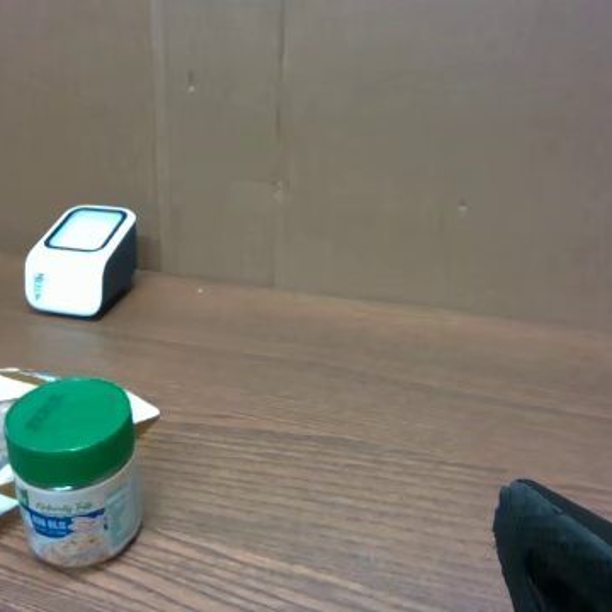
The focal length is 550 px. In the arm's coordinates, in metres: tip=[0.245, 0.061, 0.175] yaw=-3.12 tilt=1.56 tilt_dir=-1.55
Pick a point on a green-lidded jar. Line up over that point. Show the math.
Green-lidded jar: pixel (67, 422)
Where the gripper would land: below the image
Offset right in the image ≈ -0.086 m
Offset up in the image ≈ 0.159 m
Image right, in the arm's axes = (cos(yaw), sin(yaw)) = (cos(-3.12), sin(-3.12)) = (-1.000, -0.022)
Image up, in the arm's axes = (-sin(yaw), cos(yaw)) = (0.022, -1.000)
Move = offset right · image right + offset up · image up = -0.086 · (-1.000, -0.022) + 0.159 · (0.022, -1.000) = (0.089, -0.157) m
Goal = tip + move = (0.245, 0.061) + (0.089, -0.157) = (0.334, -0.096) m
Length of the move = √(0.089² + (-0.157)²) = 0.180 m
Lined up before the move (within 0.02 m)? 0.180 ≥ 0.02, so no
